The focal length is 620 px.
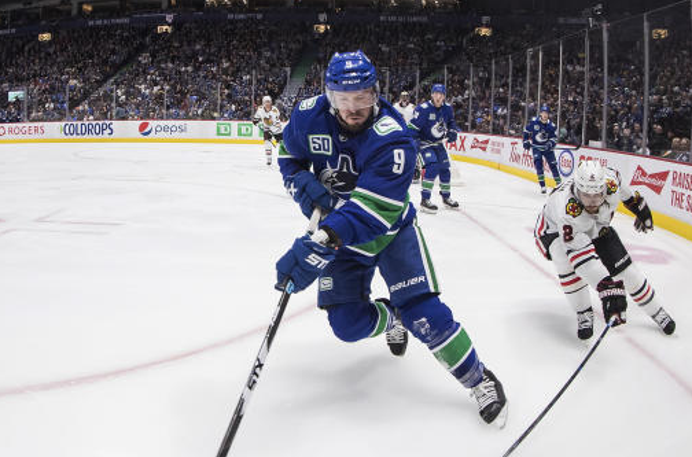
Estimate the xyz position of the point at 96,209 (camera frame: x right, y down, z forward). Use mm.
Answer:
(-3367, -260, 8018)

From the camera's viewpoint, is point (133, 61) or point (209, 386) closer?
point (209, 386)

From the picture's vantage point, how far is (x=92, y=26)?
32.0m

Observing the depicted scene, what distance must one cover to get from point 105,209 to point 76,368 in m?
5.16

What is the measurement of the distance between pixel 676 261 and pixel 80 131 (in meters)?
21.1

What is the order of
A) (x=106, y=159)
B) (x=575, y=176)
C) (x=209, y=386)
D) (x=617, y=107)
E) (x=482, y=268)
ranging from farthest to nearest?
(x=106, y=159) → (x=617, y=107) → (x=482, y=268) → (x=575, y=176) → (x=209, y=386)

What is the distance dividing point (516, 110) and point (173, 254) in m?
10.3

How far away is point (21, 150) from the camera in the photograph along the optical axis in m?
18.7

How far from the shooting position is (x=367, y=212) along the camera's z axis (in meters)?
2.65

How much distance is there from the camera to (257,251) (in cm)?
599

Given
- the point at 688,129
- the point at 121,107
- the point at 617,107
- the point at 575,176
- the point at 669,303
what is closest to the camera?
the point at 575,176

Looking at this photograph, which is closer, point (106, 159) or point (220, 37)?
point (106, 159)

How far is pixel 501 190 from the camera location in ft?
35.9

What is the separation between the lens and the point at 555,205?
414 cm

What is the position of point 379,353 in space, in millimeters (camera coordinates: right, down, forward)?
(184, 742, 3716)

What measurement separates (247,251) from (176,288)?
1324 mm

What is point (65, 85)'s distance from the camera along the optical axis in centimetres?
2881

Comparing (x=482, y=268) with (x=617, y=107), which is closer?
(x=482, y=268)

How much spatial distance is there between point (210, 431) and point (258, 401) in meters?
0.35

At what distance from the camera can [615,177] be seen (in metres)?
4.15

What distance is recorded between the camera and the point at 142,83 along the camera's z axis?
28.2 m

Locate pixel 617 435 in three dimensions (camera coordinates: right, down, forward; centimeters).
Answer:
(118, 92, 286)

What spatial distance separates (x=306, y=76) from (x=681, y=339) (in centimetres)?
2548
